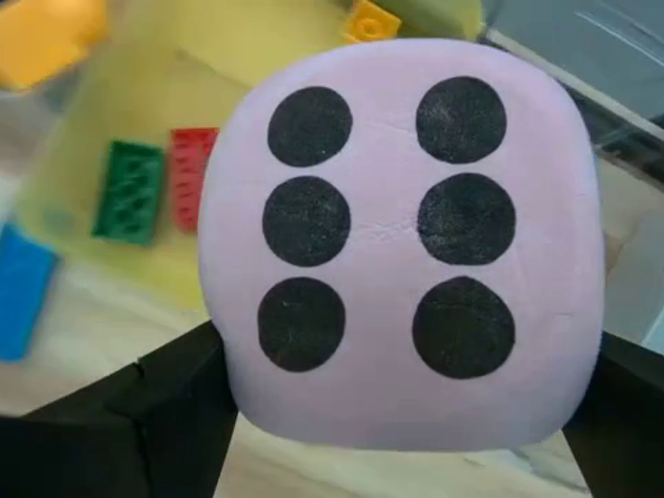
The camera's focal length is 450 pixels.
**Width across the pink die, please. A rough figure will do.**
7 centimetres

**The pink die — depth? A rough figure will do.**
8 centimetres

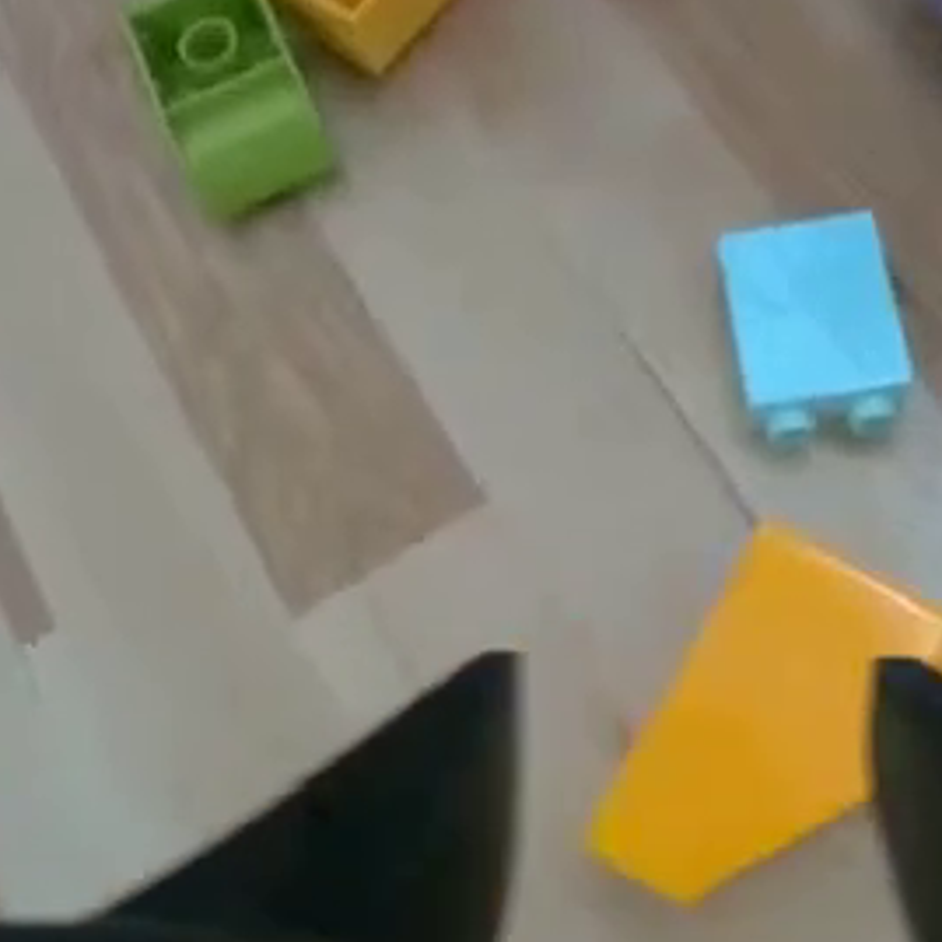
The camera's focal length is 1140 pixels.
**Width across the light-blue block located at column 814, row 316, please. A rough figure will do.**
3 centimetres

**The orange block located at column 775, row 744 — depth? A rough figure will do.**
18 centimetres

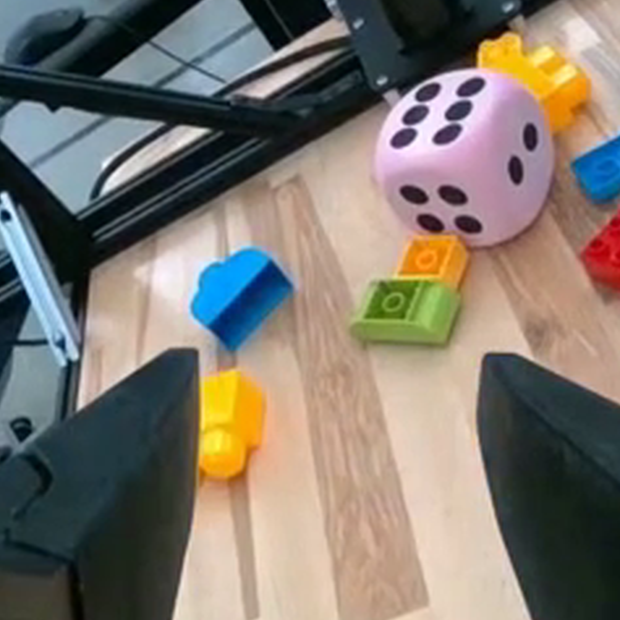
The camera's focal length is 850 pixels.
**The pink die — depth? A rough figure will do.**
47 centimetres

